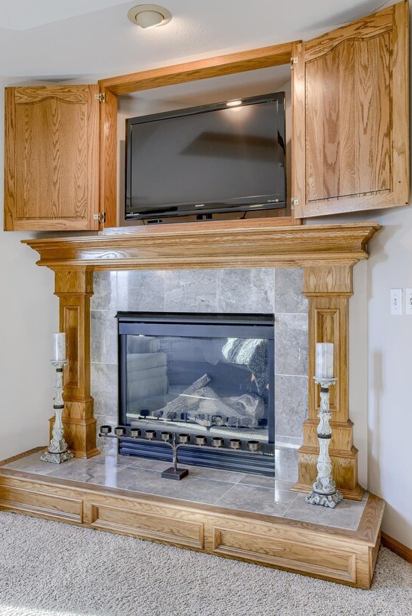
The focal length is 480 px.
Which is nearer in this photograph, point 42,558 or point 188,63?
point 42,558

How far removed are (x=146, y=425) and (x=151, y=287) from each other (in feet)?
2.85

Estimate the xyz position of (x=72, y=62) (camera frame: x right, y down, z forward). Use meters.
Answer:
(-0.77, -1.42, 2.69)

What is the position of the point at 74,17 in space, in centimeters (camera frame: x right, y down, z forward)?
(-62, -137, 220)

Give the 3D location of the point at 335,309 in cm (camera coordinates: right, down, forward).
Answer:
(64, 1, 239)

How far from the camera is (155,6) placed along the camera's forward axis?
2.12 metres

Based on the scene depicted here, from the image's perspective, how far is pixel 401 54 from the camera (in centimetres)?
205

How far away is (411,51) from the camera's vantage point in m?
2.09

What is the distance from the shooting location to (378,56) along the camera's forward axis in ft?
6.95

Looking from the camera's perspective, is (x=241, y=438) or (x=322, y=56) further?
(x=241, y=438)

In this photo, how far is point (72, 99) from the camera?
9.23 ft

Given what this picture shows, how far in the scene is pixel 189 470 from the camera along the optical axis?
2.73 metres

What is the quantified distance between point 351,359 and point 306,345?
242 millimetres

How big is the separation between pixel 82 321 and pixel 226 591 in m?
1.71

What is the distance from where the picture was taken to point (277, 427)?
2613 mm

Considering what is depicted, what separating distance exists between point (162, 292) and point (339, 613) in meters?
1.80

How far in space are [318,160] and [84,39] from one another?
1.37m

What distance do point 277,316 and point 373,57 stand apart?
52.1 inches

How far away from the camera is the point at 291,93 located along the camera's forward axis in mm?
2599

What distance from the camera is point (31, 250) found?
3088 millimetres

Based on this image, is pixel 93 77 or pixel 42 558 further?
pixel 93 77
